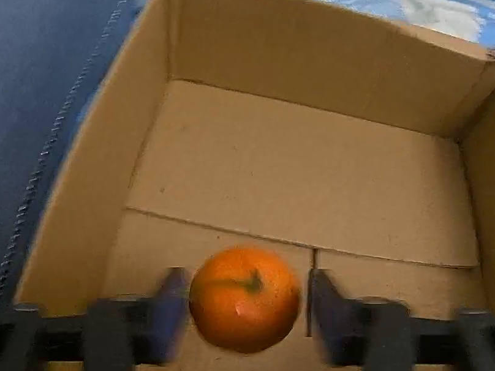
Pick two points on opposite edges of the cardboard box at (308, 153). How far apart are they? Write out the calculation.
Physical size ≈ 19.7 cm
Opposite edges: (304, 282), (313, 1)
Apparent size = √((313 − 304)² + (282 − 1)²) = 281 px
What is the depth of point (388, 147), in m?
0.370
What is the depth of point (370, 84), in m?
0.355
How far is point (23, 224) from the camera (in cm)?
27.6
